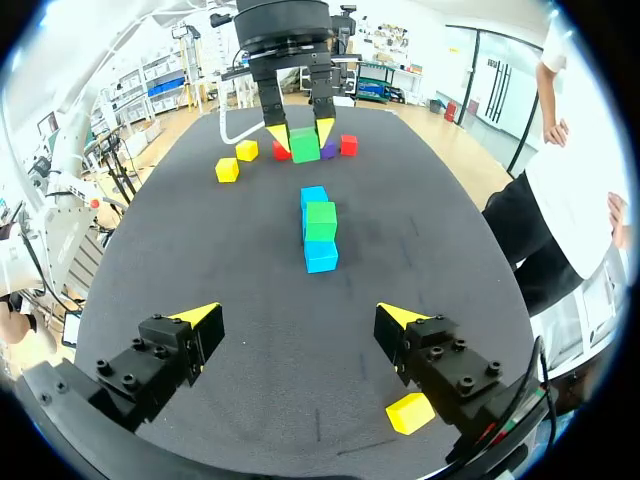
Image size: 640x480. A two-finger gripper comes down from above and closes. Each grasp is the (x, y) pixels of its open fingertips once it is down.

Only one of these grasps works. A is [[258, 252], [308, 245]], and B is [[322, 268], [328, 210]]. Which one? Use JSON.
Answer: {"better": "B", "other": "finger_hits_object"}

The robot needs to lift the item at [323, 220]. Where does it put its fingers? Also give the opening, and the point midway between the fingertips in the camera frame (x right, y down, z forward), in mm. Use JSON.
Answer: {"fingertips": [[295, 240], [343, 237]], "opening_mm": 51, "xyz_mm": [14, 6, 225]}

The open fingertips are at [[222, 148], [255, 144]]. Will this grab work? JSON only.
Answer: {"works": false, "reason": "misses"}

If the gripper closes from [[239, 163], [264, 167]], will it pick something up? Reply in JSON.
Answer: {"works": false, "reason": "misses"}

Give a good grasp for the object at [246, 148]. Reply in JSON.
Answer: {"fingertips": [[230, 155], [265, 152]]}

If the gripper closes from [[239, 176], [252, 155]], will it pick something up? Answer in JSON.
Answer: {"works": false, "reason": "finger_hits_object"}

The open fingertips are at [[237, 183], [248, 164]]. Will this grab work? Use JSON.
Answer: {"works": false, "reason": "slips"}

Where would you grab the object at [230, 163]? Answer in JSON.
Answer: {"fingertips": [[215, 174], [243, 173]]}

